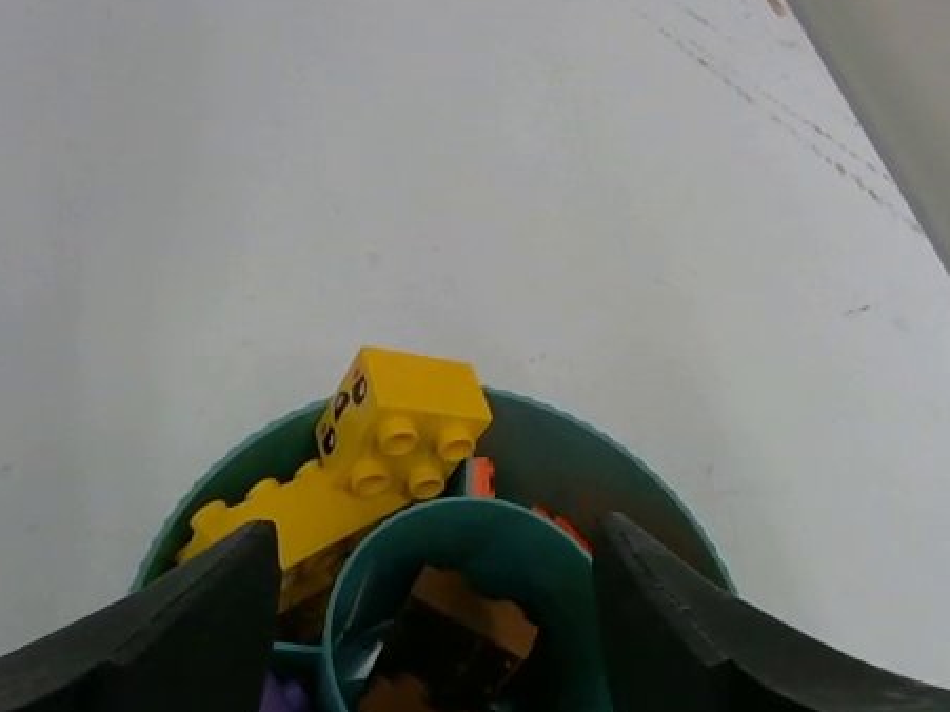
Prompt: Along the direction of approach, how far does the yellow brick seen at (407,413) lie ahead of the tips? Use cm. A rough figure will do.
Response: 5

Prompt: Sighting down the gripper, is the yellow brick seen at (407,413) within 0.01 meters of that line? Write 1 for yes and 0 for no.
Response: 0

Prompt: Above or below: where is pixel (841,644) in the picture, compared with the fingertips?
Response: below

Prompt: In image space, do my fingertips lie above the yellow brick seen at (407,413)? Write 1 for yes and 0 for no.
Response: 0

